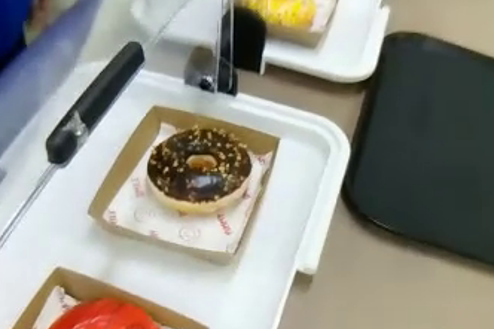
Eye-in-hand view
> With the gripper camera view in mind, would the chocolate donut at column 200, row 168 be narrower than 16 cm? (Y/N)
Y
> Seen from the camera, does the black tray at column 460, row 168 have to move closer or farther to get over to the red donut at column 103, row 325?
closer
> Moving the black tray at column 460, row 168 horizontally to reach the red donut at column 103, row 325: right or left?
left
